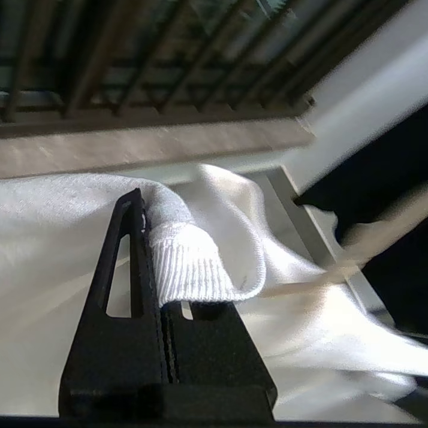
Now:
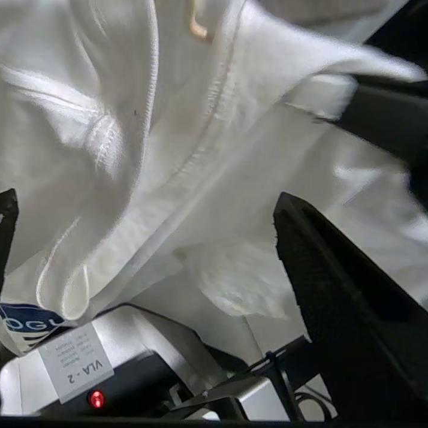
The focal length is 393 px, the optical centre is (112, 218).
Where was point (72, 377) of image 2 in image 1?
out of view
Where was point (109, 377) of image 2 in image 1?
out of view
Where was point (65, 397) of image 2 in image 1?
out of view
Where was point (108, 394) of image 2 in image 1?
out of view
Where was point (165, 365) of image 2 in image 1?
out of view
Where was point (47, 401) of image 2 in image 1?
out of view
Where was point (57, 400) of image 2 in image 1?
out of view
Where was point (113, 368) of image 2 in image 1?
out of view
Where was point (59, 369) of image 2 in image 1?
out of view
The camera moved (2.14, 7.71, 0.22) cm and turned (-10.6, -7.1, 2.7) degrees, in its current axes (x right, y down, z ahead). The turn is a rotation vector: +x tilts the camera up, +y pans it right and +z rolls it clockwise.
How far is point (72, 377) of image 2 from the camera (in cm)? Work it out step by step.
In image 1: out of view, so can't triangulate
Depth ~ 64.6 cm
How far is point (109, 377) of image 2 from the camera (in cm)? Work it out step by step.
In image 1: out of view, so can't triangulate
Depth ~ 66.2 cm
